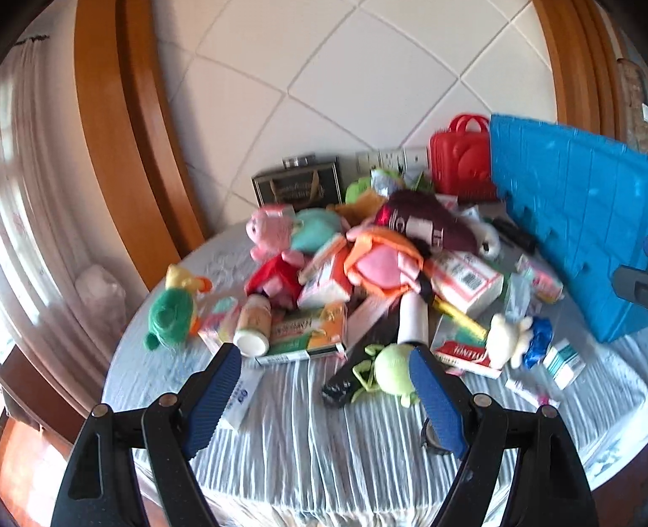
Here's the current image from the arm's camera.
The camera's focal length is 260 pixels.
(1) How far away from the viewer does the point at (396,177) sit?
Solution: 71.1 cm
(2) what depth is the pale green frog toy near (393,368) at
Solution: 27.4 cm
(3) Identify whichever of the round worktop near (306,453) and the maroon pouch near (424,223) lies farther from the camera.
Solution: The maroon pouch
